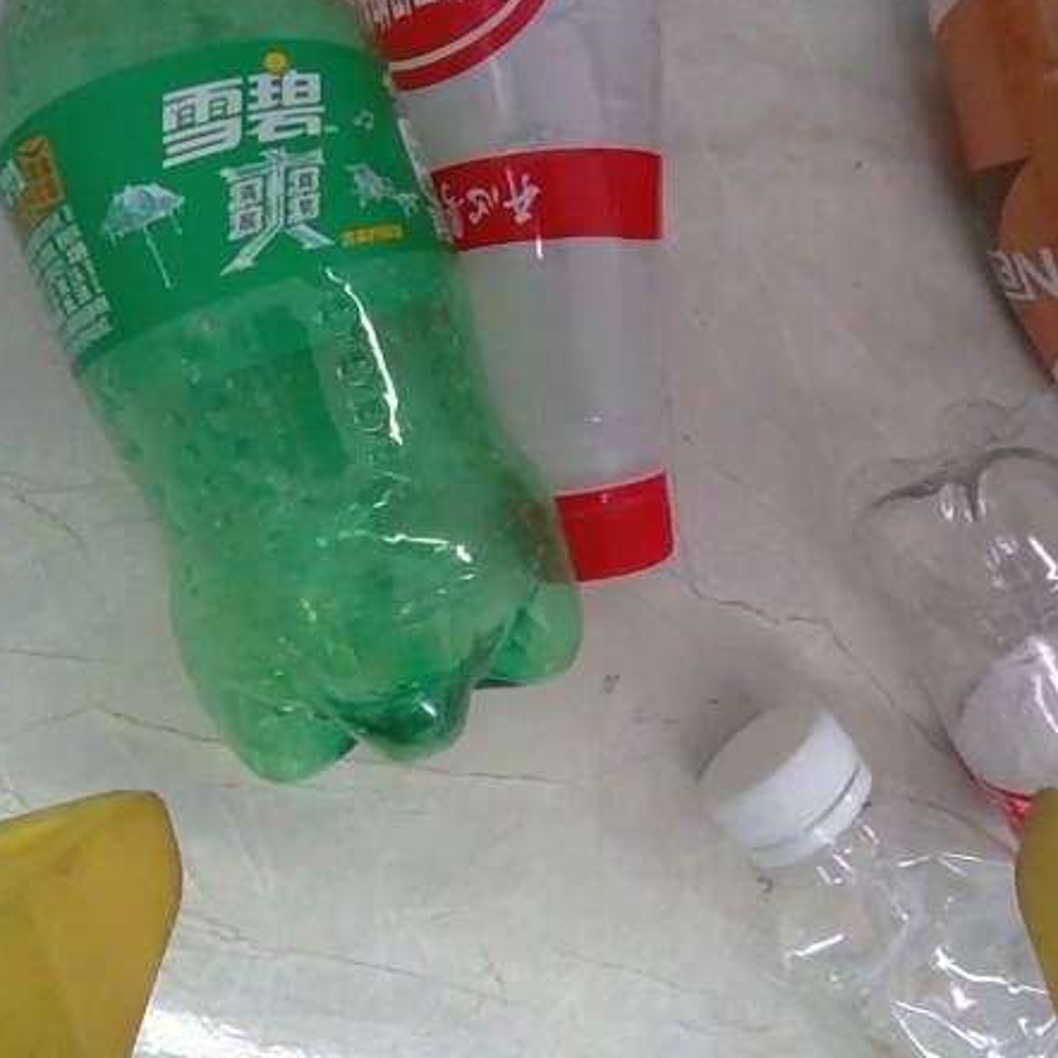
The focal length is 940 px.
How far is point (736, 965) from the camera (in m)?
0.207
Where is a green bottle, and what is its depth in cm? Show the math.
Pixel: (293, 436)
Edges: (82, 386), (451, 245)
Span in the image = √((451 − 82)² + (386 − 245)²) = 395 px
True span ≈ 5.6 cm
Distance = focal length × true span ÷ span in the image = 940 × 5.6 ÷ 395 = 13.3 cm
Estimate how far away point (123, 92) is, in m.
0.116
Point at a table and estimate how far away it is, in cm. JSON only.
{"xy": [795, 197], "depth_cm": 22.1}
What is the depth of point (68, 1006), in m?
0.075
